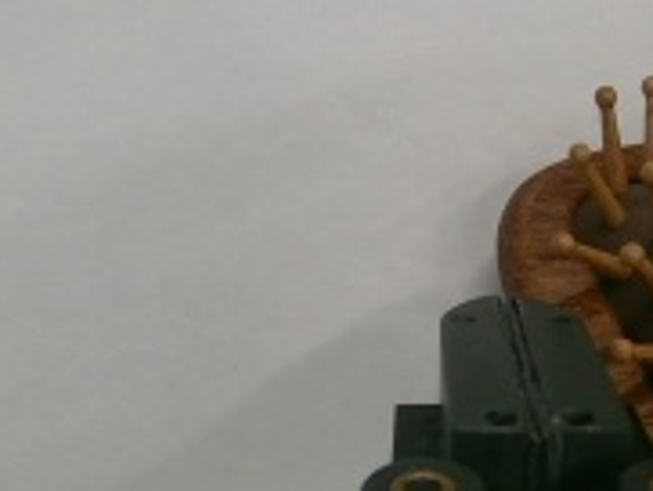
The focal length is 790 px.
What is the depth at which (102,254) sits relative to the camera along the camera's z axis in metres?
0.13

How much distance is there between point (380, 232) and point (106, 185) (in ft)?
0.15

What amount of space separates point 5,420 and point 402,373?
5.6cm

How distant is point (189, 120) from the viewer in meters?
0.15

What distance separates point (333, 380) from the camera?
4.60 inches

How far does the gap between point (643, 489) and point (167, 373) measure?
0.243 ft

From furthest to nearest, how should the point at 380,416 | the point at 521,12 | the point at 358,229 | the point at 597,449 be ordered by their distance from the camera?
the point at 521,12, the point at 358,229, the point at 380,416, the point at 597,449

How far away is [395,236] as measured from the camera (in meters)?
0.13

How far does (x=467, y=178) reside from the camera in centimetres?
14.1

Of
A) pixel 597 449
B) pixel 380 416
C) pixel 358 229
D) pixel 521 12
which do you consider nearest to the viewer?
pixel 597 449

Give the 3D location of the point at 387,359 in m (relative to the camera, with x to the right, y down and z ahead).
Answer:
(0.010, 0.018, 0.119)

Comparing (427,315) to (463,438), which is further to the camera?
(427,315)

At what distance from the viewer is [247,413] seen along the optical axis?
11.4cm

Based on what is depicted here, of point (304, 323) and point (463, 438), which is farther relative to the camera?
point (304, 323)

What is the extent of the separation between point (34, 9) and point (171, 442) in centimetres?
9.5

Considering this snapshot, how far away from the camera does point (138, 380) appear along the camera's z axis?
4.59 inches

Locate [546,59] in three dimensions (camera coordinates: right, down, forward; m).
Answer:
(0.046, -0.038, 0.161)

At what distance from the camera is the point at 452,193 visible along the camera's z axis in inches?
5.48

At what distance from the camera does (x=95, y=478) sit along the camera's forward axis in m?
0.11

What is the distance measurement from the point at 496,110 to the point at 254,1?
5.5cm

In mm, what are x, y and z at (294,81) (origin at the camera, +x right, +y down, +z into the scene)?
(-6, -31, 154)

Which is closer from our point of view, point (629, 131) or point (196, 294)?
point (196, 294)
